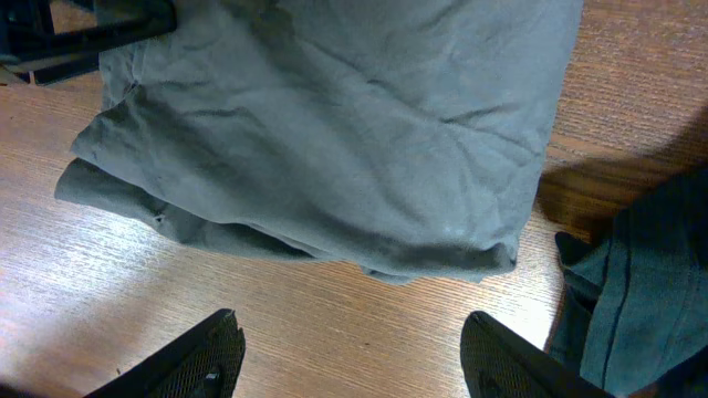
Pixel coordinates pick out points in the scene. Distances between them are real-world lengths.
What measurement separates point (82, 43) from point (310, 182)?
0.425 feet

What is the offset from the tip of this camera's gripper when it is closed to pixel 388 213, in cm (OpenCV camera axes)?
(2.1, -2.6, 10.4)

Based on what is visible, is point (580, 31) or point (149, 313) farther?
point (149, 313)

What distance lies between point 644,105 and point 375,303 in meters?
0.195

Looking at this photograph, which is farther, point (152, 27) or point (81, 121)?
point (81, 121)

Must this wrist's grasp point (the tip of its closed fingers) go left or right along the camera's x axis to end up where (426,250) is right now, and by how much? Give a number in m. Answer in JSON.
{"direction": "right", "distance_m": 0.043}

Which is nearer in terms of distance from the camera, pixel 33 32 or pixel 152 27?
pixel 33 32

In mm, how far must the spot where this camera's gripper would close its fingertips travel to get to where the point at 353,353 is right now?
183

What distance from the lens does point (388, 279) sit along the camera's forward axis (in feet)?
0.750

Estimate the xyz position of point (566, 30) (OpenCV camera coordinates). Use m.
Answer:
(0.107, -0.083, 0.176)

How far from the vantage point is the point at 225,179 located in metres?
0.205

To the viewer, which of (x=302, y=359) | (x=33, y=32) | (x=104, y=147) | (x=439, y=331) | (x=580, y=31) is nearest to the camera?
(x=33, y=32)

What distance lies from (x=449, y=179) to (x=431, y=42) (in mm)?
71

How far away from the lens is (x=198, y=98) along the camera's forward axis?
0.215 m

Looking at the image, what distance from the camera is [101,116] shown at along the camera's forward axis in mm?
217

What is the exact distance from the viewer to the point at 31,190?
0.982 ft

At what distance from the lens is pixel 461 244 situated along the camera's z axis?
0.207 metres

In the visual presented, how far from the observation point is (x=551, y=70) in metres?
0.180

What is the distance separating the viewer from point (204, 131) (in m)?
0.213

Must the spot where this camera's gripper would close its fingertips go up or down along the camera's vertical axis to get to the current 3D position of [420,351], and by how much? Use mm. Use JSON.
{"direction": "down", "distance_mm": 72}

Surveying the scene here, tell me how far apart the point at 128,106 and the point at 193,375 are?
7.98 inches

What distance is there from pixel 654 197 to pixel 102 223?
1.232 feet

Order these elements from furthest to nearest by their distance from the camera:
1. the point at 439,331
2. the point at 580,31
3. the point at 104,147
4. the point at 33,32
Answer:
the point at 439,331 → the point at 104,147 → the point at 580,31 → the point at 33,32

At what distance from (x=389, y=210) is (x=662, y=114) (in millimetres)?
154

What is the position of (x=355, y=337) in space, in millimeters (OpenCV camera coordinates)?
(4, 101, 258)

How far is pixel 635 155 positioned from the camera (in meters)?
0.196

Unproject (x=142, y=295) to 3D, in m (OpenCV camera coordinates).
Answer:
(-0.172, 0.081, 0.295)
